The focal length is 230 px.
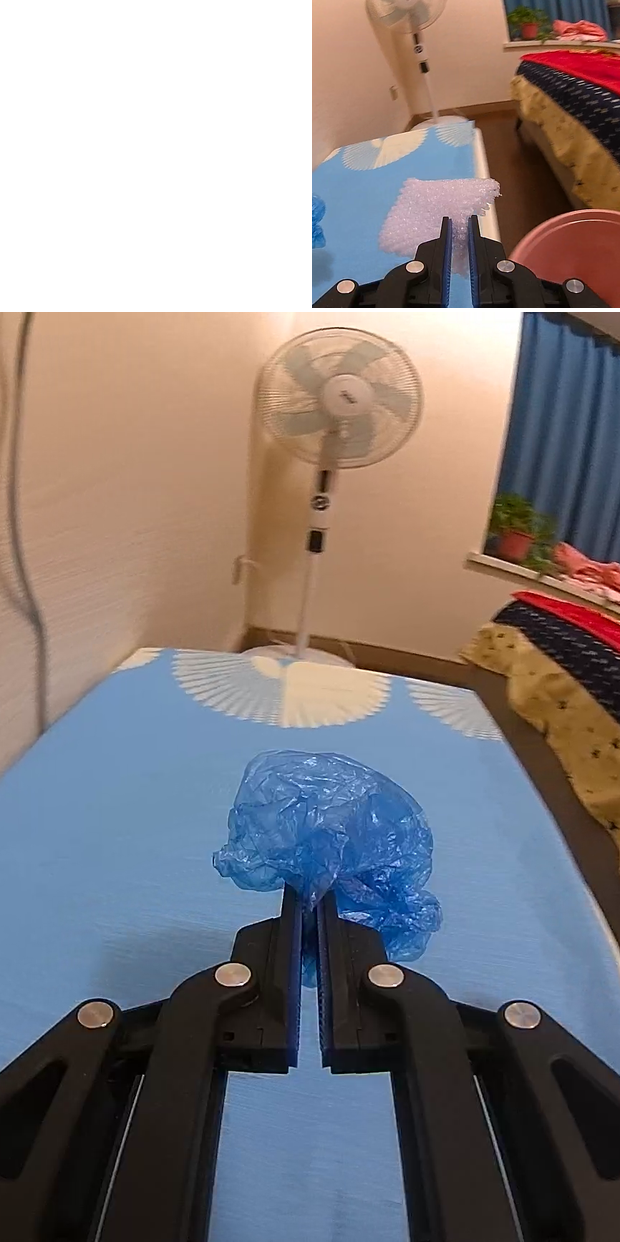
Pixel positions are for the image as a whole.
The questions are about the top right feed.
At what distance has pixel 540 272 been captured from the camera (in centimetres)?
29.3

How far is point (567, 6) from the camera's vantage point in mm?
1713

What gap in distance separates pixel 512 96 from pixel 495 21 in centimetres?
63.7

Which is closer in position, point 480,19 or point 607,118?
point 607,118

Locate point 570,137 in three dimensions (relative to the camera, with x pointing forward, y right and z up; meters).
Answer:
(0.513, 0.259, 0.045)

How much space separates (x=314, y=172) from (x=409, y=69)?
3.761 ft

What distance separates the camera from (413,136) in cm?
60.0

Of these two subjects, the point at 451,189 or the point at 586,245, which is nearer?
the point at 451,189

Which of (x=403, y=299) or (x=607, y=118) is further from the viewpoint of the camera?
(x=607, y=118)

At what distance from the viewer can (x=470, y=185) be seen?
16.0 cm

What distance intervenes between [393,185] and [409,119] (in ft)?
3.99

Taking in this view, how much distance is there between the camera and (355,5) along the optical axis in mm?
827

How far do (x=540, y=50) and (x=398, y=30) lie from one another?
965 mm

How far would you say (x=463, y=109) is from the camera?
1615 mm

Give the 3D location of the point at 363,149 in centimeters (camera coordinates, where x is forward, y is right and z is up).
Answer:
(59.9, -29.5, 1.6)

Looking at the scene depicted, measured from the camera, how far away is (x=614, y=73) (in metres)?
0.44

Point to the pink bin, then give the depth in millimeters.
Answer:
(601, 274), 296 millimeters

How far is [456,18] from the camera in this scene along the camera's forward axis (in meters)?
1.31
